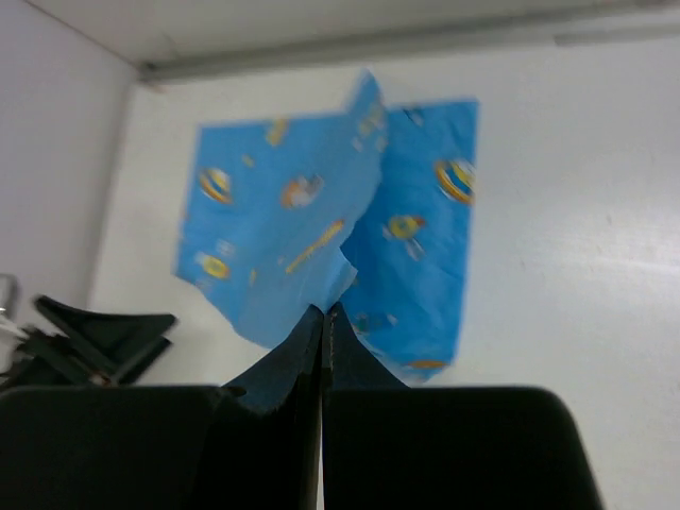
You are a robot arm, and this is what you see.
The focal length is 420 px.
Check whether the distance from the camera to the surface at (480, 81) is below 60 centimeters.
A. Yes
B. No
A.
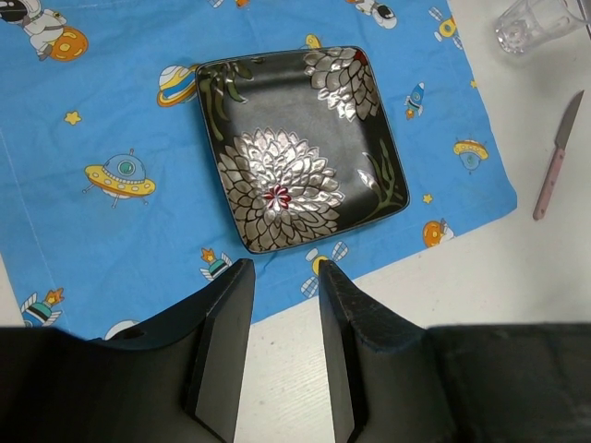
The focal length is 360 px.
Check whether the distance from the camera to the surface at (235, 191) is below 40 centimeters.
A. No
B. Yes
B.
